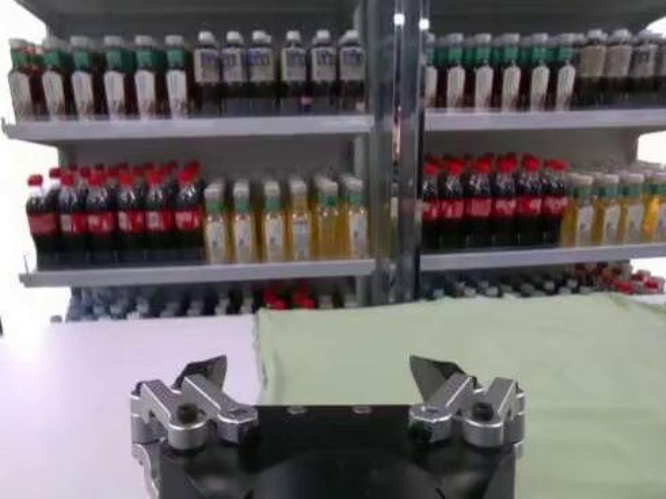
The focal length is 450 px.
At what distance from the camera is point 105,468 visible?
1.047 ft

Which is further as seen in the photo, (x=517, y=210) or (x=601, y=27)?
(x=601, y=27)

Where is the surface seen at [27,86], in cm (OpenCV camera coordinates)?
(-72.3, -38.8, 99.8)

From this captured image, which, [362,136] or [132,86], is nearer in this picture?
[132,86]

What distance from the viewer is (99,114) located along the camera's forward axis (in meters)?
1.051

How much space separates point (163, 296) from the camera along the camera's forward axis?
1307 millimetres

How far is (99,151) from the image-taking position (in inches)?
52.67

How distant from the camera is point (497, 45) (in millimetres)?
1189

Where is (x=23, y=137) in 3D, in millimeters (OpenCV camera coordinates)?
(-742, -269, 1009)

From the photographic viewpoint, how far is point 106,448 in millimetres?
340

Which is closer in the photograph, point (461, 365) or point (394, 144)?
point (461, 365)

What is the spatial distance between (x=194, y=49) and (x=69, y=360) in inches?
33.20

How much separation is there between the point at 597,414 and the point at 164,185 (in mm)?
985

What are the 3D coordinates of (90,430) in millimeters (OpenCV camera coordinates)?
(-208, 155, 361)

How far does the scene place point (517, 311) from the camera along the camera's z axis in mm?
631

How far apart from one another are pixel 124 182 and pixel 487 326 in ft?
2.963

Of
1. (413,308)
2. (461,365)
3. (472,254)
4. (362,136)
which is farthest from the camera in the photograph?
(362,136)

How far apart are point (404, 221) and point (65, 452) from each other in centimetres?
85.2

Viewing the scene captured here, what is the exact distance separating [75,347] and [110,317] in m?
0.711

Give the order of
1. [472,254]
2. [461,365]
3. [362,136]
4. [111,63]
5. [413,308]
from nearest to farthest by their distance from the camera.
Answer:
[461,365] < [413,308] < [111,63] < [472,254] < [362,136]

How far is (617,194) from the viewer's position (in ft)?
4.200

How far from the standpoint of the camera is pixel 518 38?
1.186 m

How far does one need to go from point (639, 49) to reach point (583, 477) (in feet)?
4.184
